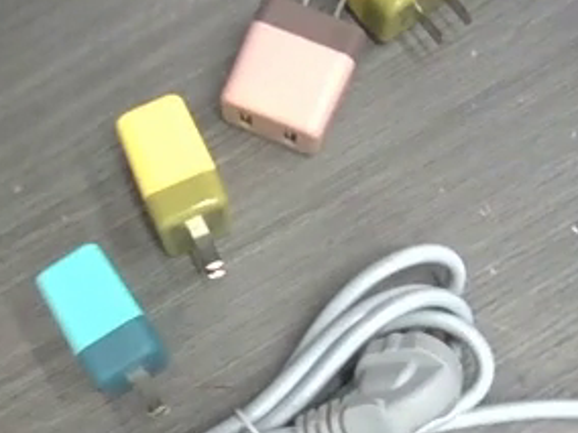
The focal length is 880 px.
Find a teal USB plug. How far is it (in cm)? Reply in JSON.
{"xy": [117, 348], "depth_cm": 29.1}
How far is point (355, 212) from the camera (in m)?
0.332
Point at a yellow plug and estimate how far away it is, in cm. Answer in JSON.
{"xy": [182, 192], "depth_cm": 29.6}
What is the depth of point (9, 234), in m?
0.342
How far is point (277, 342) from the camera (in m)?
0.329
